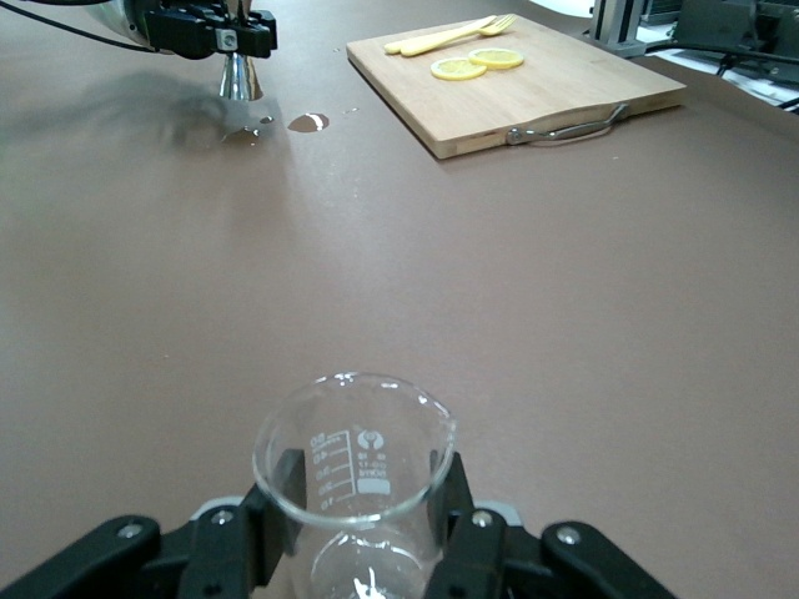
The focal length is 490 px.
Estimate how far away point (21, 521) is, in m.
0.197
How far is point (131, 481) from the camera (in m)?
0.206
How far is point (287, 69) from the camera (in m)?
0.615
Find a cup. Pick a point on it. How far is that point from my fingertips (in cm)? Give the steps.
Where the fingertips would meet: pixel (370, 477), depth ≈ 16.4 cm
Cup: pixel (353, 454), depth ≈ 16.5 cm
Forward = object depth - fingertip depth = 16.5 - 16.4 = 0.1 cm
Right of the fingertips ≈ -0.6 cm
Down from the fingertips ≈ -0.7 cm
Total distance = √(forward² + right² + down²) = √(0.1² + (-0.6)² + (-0.7)²) = 0.9 cm
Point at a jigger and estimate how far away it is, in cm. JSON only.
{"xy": [240, 77], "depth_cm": 46.0}
